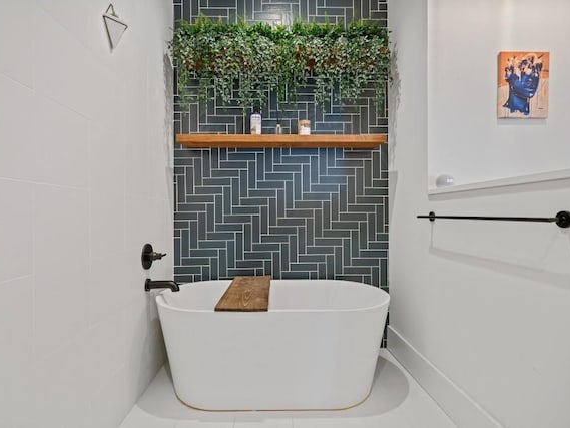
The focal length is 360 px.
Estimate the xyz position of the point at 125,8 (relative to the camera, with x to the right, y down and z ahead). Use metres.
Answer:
(-0.76, -0.98, 1.70)

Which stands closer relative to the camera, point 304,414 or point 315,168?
point 304,414

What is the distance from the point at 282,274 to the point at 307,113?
3.86 feet

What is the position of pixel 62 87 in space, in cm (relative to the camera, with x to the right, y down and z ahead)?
(-73, -42, 117)

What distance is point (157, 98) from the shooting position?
221 cm

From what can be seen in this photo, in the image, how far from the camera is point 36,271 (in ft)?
3.43

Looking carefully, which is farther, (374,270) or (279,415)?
(374,270)

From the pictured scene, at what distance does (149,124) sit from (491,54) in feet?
6.24

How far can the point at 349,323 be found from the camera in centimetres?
171

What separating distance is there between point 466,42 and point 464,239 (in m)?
1.10

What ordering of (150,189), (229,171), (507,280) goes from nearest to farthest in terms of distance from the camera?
(507,280) → (150,189) → (229,171)

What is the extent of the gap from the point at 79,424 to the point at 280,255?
160 cm

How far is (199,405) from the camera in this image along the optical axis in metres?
1.77

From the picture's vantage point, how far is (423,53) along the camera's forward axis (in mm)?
2065

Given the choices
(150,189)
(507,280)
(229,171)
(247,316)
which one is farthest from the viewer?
(229,171)

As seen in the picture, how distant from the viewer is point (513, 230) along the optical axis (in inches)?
51.5

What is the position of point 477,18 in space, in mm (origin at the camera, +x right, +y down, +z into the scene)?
(1031, -1049, 1955)

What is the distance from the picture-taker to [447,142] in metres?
1.97

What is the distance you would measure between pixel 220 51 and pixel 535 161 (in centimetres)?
190

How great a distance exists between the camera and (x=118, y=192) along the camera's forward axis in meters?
1.60

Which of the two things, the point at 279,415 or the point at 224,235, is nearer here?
the point at 279,415

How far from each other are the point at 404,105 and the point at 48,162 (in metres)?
2.03

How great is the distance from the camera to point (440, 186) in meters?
1.88
